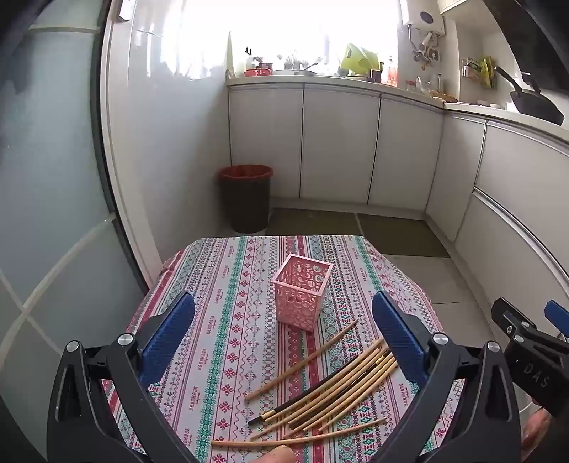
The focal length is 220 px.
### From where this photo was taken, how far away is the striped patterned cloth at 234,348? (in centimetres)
31.4 centimetres.

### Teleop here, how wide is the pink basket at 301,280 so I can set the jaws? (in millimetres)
75 millimetres.

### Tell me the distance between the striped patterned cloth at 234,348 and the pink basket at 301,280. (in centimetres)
16.5 centimetres.

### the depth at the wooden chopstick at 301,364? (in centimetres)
28.9 centimetres.

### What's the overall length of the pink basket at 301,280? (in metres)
0.118 metres.

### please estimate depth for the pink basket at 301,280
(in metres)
0.380 metres.

